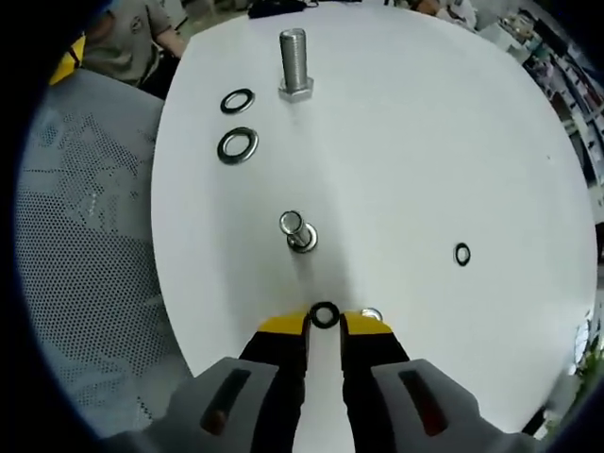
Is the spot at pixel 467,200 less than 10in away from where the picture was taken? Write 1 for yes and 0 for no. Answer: 1
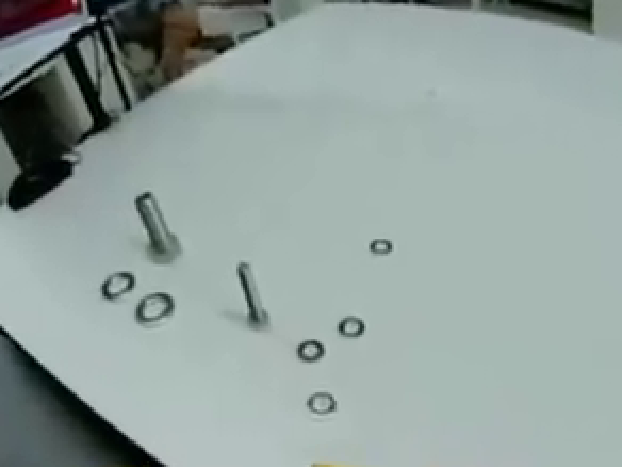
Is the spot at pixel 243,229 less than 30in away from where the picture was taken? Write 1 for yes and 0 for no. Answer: 1
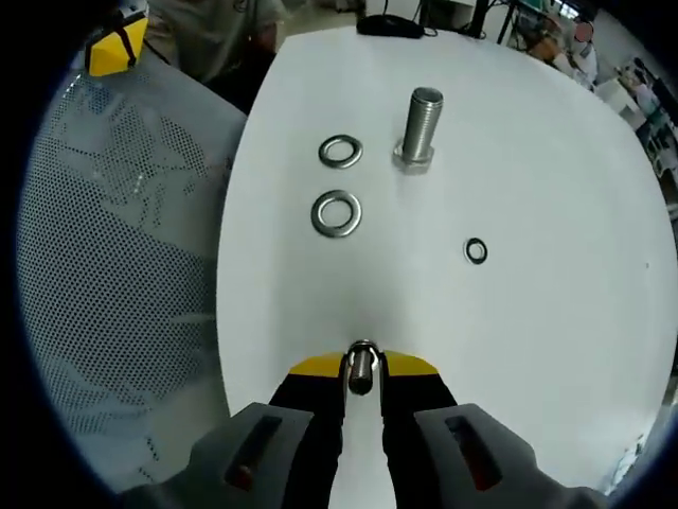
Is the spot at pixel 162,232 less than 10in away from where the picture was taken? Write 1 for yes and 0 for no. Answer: 1
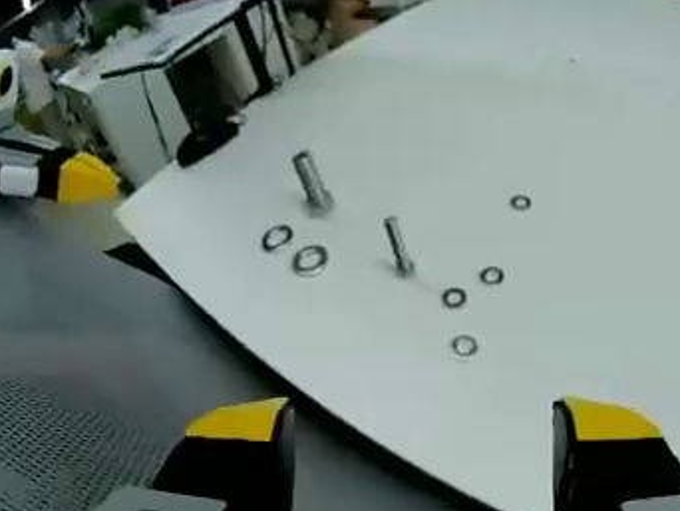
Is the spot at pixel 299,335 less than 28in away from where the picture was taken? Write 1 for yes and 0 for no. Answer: 1
